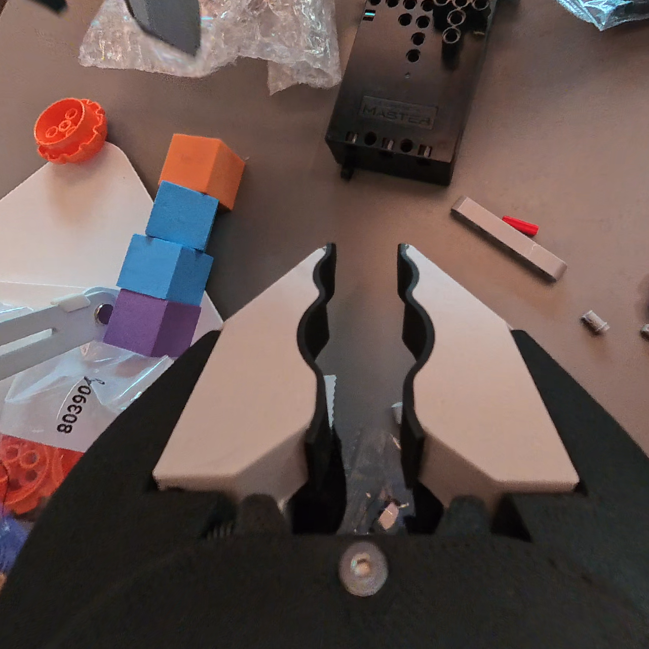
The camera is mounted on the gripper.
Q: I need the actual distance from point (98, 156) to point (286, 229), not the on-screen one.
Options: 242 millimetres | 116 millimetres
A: 116 millimetres
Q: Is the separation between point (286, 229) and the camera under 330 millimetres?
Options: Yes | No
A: Yes
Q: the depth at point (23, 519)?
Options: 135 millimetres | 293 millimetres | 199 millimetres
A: 199 millimetres
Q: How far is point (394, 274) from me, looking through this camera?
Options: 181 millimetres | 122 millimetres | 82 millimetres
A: 181 millimetres
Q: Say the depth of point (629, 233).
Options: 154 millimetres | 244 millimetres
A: 154 millimetres
